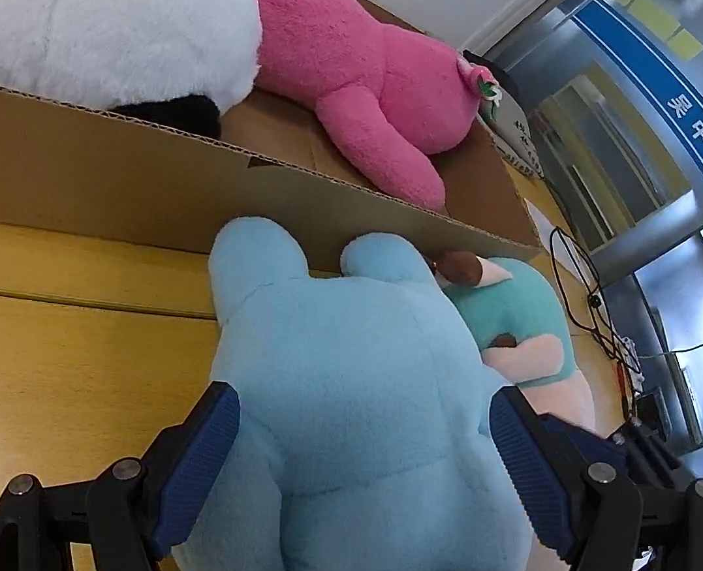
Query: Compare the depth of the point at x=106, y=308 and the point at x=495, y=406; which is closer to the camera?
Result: The point at x=495, y=406.
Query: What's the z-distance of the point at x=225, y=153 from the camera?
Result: 13.7 centimetres.
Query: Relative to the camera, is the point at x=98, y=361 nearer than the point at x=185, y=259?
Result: Yes.
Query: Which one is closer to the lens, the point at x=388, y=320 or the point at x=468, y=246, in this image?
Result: The point at x=388, y=320.
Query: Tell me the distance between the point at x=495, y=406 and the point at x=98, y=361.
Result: 15.7 centimetres.
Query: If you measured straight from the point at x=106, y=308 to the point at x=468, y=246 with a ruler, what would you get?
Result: 21.5 centimetres.
